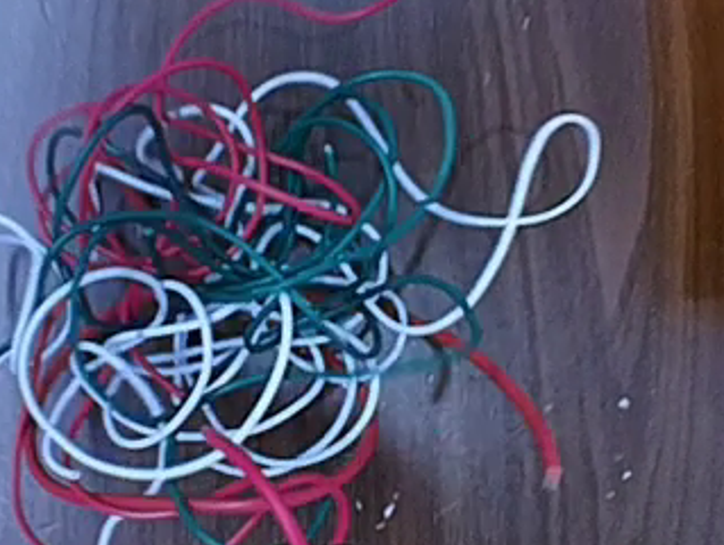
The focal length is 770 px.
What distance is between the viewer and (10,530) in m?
0.19

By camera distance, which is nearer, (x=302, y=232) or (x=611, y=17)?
(x=302, y=232)

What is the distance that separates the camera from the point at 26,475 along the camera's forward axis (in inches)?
7.63

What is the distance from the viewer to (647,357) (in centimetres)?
22.1

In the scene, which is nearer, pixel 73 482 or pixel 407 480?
pixel 73 482

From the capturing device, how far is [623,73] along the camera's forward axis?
0.22 meters

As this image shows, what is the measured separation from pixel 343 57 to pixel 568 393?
4.55 inches

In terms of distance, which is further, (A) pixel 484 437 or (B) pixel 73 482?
(A) pixel 484 437

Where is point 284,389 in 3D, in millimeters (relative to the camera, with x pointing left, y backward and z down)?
(19, -187, 29)

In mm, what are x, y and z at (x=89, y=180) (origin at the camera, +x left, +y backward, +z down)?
(68, -183, -22)

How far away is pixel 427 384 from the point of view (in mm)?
211

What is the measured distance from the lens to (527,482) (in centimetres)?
21.4

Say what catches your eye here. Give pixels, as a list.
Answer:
- red cable (266, 489)

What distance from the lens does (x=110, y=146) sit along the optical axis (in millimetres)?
184

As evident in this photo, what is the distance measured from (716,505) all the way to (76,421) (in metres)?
0.19

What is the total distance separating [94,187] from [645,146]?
16.0 cm

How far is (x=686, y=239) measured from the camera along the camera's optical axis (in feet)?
0.74

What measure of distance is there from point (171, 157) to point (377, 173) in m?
0.06
